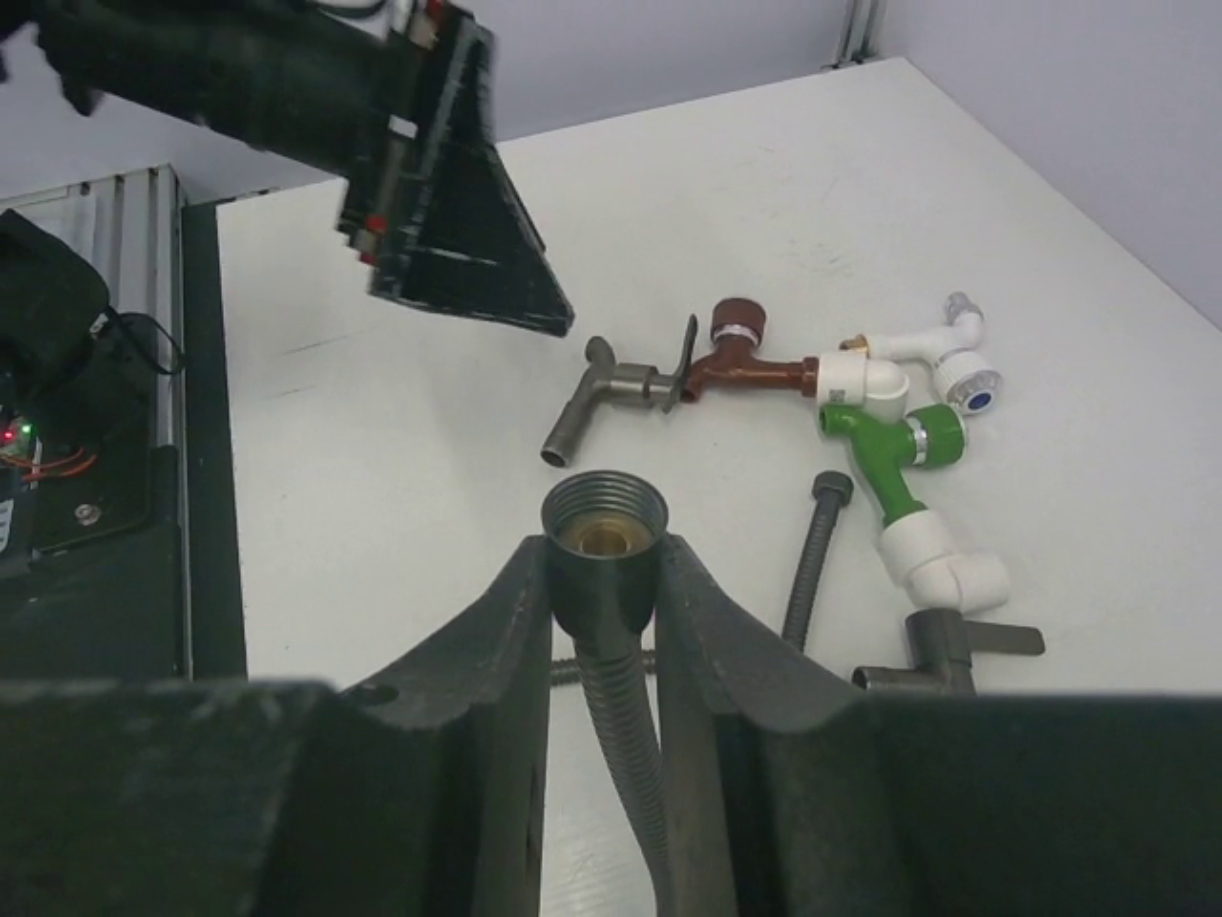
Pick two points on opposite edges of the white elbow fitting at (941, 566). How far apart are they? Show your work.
Real size ≈ 6.3 cm
Endpoints: (897, 522), (984, 609)
Size in the image = sqrt((984 - 897)^2 + (609 - 522)^2) = 123 px
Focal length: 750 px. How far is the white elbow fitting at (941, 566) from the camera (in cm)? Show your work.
Distance = focal length * real size / size in the image = 750 * 6.3 / 123 = 38.4 cm
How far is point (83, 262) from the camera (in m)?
0.437
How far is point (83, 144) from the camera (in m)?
0.659
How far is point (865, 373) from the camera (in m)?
0.470
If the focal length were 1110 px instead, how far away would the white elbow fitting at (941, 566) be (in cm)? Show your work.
Distance = focal length * real size / size in the image = 1110 * 6.3 / 123 = 56.9 cm
